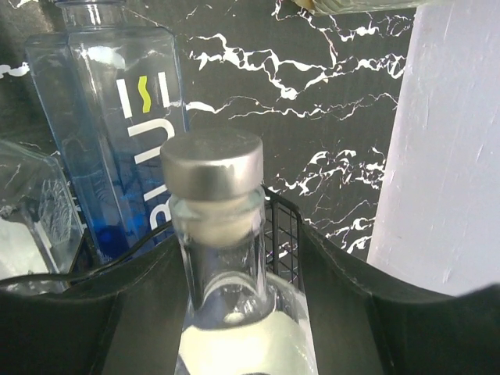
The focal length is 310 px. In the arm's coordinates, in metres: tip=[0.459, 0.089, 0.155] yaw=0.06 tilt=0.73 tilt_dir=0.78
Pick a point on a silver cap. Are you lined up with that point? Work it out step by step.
Silver cap: at (215, 164)
Where the gripper would land if lowered vertically: (156, 159)
Gap right in the picture ≈ -0.032 m, after correcting for the viewing angle (in raw pixels, the point is right of the landing spot)
Gap up in the picture ≈ 0.050 m
Picture right, in the arm's axes = (cos(yaw), sin(yaw)) = (cos(0.06), sin(0.06)) = (0.998, 0.060)
Picture up, in the arm's axes = (-sin(yaw), cos(yaw)) = (-0.060, 0.998)
Move = gap right × picture right + gap up × picture up = -0.032 × (0.998, 0.060) + 0.050 × (-0.060, 0.998) = (-0.035, 0.048) m
Goal = tip + move = (0.459, 0.089) + (-0.035, 0.048) = (0.424, 0.137) m
Distance to move = √((-0.035)² + 0.048²) = 0.059 m
Lined up (within 0.02 m)? 0.059 ≥ 0.02, so no
